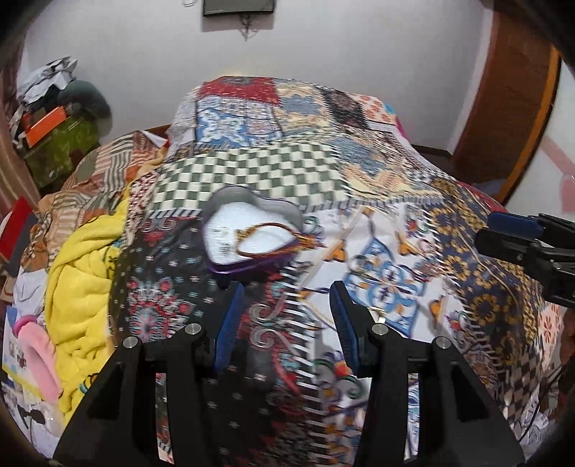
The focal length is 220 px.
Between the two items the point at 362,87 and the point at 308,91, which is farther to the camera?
the point at 362,87

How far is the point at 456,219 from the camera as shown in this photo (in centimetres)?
26.5

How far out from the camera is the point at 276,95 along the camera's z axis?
58.6 cm

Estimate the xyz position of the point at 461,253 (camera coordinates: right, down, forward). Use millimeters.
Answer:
(243, 31, 241)

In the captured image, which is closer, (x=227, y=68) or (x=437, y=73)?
(x=227, y=68)

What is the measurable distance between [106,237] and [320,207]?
32.9 centimetres

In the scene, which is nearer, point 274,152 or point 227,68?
point 274,152

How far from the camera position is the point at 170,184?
0.798ft

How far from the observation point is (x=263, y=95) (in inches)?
22.13

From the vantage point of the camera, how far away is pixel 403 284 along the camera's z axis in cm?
20.5

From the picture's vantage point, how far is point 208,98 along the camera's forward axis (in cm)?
47.1

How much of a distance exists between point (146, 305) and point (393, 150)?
2.225 feet

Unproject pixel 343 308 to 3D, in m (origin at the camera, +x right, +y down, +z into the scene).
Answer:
(0.025, 0.035, 0.093)

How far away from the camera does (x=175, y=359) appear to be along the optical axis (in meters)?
0.057

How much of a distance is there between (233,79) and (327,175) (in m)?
0.546

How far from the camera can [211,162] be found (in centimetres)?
27.1

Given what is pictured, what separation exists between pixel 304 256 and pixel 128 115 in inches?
61.69

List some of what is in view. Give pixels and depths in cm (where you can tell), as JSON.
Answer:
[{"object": "yellow towel", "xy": [83, 280]}, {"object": "patchwork bedspread", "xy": [395, 223], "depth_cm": 23.7}, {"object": "purple heart-shaped tin", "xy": [230, 266], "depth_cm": 16.7}]
